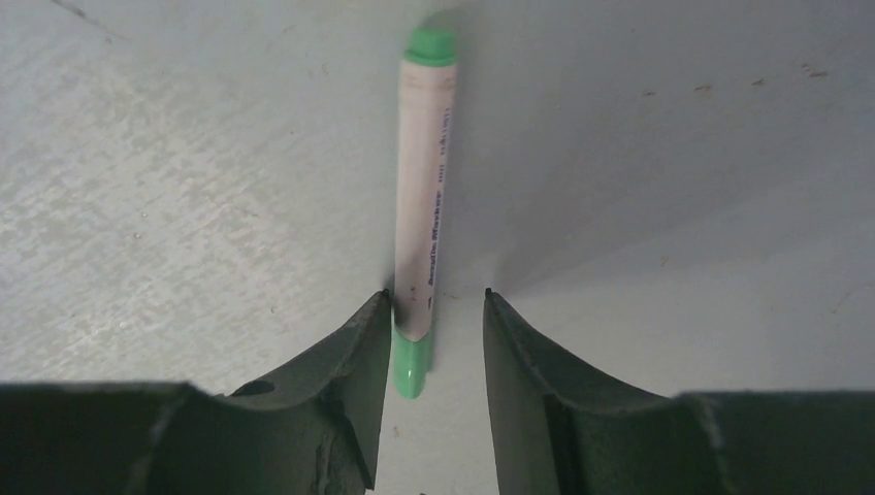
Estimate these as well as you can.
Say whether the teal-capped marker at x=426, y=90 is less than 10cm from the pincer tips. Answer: yes
